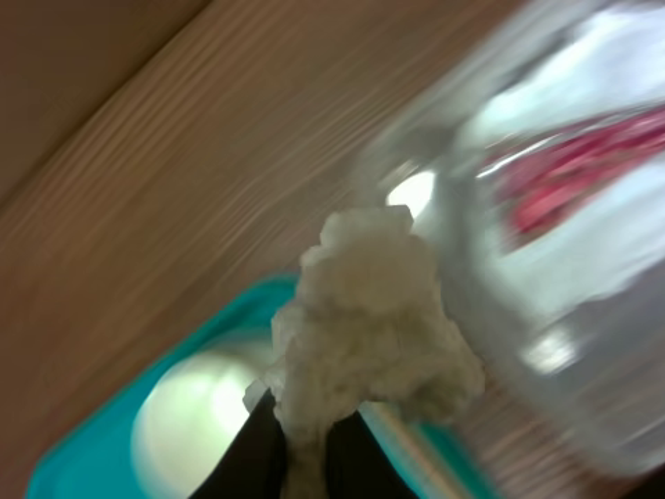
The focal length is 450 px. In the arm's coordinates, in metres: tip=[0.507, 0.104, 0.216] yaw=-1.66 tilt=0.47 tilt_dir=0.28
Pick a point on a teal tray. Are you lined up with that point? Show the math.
Teal tray: pixel (83, 470)
Where the gripper would land: (362, 300)
Offset right in the picture ≈ -0.219 m
Offset up in the picture ≈ -0.142 m
Picture right, in the arm's axes = (cos(yaw), sin(yaw)) = (cos(-1.66), sin(-1.66)) = (-0.089, -0.996)
Picture up, in the arm's axes = (-sin(yaw), cos(yaw)) = (0.996, -0.089)
Move = offset right × picture right + offset up × picture up = -0.219 × (-0.089, -0.996) + (-0.142) × (0.996, -0.089) = (-0.122, 0.231) m
Goal = tip + move = (0.507, 0.104) + (-0.122, 0.231) = (0.385, 0.335) m
Distance to move = √((-0.122)² + 0.231²) = 0.261 m
Lined up (within 0.02 m)? 0.261 ≥ 0.02, so no
